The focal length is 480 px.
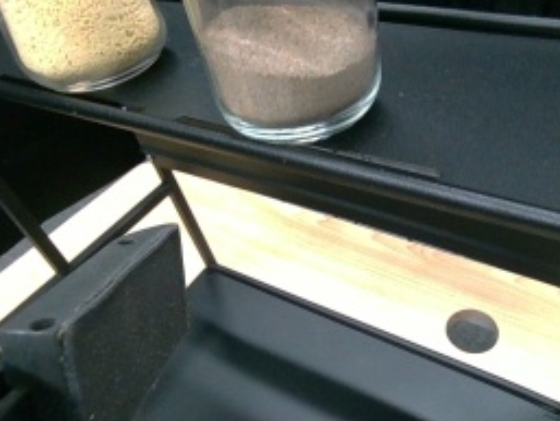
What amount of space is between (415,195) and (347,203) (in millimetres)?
178

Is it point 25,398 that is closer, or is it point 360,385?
point 25,398

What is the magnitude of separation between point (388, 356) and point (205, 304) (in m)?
0.185

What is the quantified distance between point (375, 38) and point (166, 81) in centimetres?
10.8

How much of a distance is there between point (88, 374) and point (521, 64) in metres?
0.179

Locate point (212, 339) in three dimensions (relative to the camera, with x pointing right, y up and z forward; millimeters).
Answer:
(-59, -116, 441)

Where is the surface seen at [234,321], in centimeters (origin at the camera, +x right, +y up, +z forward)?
(-4.1, -10.3, 45.1)

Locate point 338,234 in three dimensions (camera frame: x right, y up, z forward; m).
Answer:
(0.066, -0.027, 0.522)

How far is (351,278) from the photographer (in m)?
0.472

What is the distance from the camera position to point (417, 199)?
0.128 meters

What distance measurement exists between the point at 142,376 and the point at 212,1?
0.099 m

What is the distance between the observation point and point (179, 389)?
0.412 metres

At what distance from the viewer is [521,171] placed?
0.131 metres

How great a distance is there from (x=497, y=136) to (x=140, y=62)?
0.160 metres

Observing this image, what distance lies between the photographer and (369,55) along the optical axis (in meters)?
0.148

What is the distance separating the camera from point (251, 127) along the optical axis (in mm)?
156

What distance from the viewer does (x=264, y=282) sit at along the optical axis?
49.3cm

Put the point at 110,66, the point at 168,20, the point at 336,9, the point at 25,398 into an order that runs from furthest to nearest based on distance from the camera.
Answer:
the point at 168,20, the point at 110,66, the point at 336,9, the point at 25,398

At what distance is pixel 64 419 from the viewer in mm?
67

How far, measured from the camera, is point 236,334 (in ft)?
1.441

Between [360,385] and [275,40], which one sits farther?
[360,385]

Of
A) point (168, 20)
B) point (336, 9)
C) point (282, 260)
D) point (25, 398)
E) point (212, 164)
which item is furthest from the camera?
point (282, 260)

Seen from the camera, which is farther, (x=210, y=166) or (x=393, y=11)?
(x=210, y=166)
